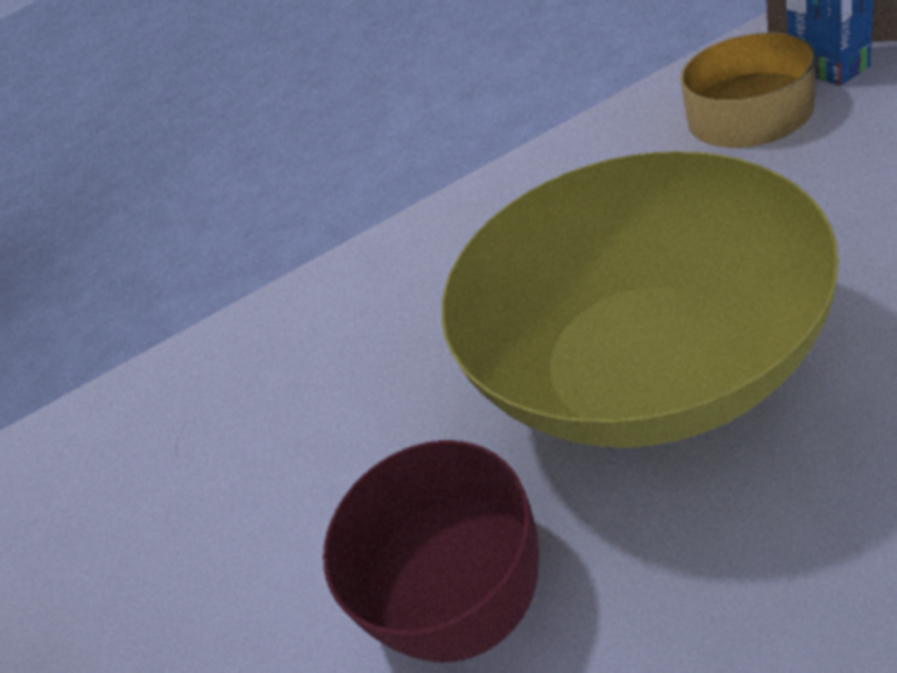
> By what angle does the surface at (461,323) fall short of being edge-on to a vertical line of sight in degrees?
approx. 19 degrees
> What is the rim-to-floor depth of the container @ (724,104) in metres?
approx. 0.021 m
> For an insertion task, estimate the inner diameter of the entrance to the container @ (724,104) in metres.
approx. 0.058 m
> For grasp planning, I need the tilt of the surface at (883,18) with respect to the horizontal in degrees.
approx. 90 degrees
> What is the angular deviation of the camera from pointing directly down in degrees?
approx. 48 degrees
